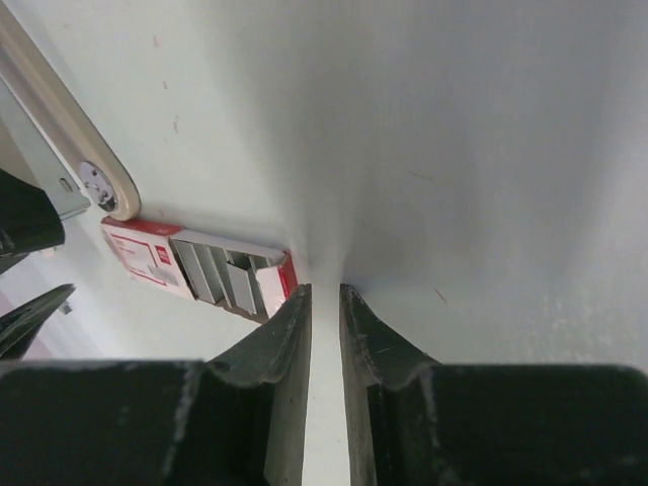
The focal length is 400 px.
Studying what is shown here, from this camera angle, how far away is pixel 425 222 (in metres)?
0.113

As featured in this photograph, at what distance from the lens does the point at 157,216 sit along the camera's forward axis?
0.662 feet

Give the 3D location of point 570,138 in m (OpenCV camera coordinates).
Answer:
(0.050, -0.022, 0.082)

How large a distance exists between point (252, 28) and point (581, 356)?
0.129 metres

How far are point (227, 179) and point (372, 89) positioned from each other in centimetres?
7.5

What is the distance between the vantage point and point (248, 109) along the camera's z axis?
0.424ft

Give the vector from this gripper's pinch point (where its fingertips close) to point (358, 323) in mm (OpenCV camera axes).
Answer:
(9, 3, -50)

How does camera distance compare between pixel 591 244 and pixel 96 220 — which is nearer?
pixel 591 244

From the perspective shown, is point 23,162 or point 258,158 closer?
point 258,158

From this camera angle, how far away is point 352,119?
0.357 ft

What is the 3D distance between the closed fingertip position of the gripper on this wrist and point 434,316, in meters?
0.042

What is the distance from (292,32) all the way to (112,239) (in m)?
0.173

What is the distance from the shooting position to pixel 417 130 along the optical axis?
0.100m

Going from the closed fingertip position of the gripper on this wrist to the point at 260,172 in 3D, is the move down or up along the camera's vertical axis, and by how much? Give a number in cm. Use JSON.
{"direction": "up", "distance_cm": 4.3}

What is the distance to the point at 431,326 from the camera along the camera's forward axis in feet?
0.434

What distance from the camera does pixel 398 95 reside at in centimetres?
9.8

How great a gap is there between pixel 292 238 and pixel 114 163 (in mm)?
108

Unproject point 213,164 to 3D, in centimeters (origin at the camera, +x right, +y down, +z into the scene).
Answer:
(-4.5, -3.2, 15.4)

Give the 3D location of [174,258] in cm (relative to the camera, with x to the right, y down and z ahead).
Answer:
(-7.4, 0.6, 18.9)

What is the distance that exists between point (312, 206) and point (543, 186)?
7.1cm

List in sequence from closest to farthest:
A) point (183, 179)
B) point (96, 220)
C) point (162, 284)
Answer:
point (183, 179) < point (162, 284) < point (96, 220)

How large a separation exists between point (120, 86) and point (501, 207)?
156 millimetres

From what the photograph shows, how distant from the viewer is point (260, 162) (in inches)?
5.45

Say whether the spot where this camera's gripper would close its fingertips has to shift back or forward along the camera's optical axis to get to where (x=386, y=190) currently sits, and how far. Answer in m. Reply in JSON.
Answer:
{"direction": "back", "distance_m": 0.035}

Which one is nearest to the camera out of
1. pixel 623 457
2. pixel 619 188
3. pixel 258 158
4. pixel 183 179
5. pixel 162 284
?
pixel 623 457

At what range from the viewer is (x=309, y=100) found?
0.114m
